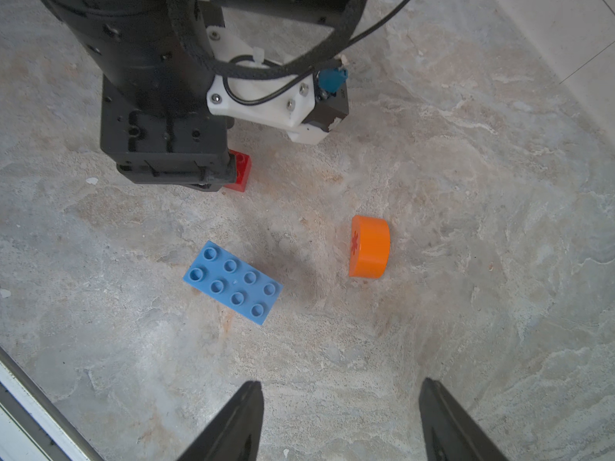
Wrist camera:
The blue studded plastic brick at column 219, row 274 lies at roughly 7.5 in from the camera.
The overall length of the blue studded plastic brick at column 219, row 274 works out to 2.5 in.
